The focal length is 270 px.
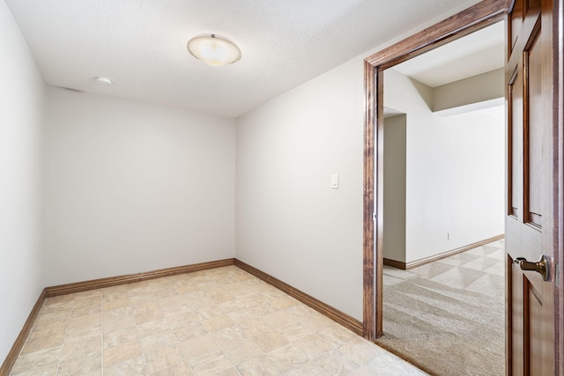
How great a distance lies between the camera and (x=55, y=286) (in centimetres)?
292

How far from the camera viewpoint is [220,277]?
11.6ft

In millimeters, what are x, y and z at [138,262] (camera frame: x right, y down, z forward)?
(-1808, 946, 3410)

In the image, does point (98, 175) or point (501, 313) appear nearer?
point (501, 313)

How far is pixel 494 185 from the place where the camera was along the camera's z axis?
18.3 ft

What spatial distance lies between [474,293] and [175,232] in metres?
3.65

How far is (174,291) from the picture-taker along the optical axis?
304cm

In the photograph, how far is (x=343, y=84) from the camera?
92.6 inches

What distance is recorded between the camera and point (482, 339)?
2.06 meters

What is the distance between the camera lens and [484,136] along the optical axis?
203 inches

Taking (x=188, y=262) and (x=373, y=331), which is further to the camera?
(x=188, y=262)

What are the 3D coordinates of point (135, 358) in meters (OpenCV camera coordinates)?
(-1.00, 1.16, 1.83)

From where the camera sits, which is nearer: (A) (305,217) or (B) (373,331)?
(B) (373,331)

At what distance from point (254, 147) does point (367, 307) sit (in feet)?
7.99

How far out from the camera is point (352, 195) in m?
2.25

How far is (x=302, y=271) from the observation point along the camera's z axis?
110 inches

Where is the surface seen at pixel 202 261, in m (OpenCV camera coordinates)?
(-1.14, 1.06, 3.88)

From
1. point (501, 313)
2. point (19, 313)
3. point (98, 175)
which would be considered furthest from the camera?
point (98, 175)

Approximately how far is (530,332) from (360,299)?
131cm

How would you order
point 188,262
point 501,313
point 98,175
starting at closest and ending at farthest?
1. point 501,313
2. point 98,175
3. point 188,262

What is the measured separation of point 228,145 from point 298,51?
222 cm

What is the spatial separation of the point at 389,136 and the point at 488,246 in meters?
3.31

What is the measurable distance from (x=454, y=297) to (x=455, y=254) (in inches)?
80.0
